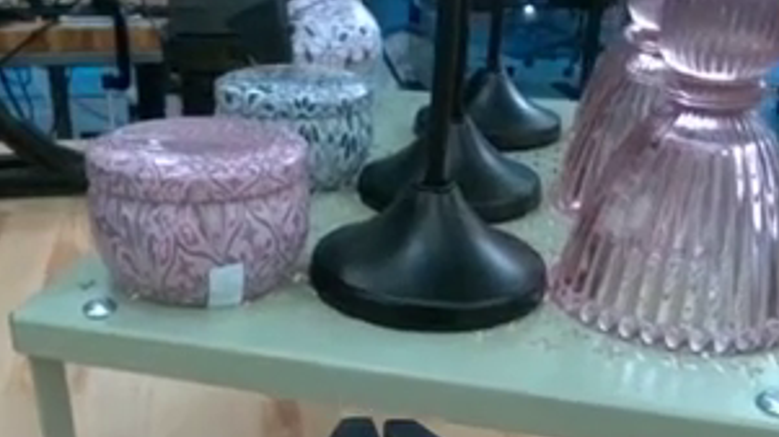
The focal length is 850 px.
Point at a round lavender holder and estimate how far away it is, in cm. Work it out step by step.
Location: (197, 179)
Opposite edges: (91, 212), (306, 212)
Span in the image = 306 - 91 = 215 px
Actual span: about 5.8 cm
Depth = focal length * actual span / span in the image = 850 * 5.8 / 215 = 22.9 cm
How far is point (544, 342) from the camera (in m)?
0.22
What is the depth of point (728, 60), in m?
0.20
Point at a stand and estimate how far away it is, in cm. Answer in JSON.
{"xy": [415, 270], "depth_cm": 22.4}
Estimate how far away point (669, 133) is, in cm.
21.5
